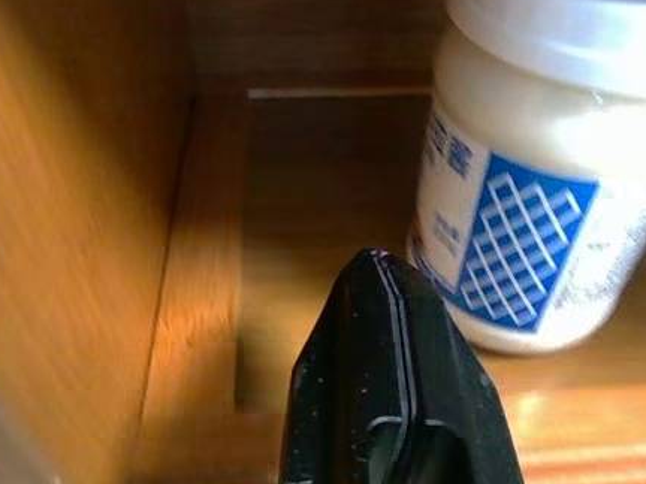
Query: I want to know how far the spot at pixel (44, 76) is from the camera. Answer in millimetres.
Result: About 84 millimetres.
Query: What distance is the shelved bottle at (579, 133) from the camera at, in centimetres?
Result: Roughly 10 centimetres from the viewpoint.
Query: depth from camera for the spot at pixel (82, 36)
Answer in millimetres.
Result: That's 99 millimetres.
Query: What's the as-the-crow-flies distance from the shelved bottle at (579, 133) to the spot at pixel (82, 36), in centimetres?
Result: The distance is about 9 centimetres.
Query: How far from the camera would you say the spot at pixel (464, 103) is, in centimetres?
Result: Maybe 11 centimetres.
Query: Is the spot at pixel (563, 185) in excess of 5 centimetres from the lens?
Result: Yes.
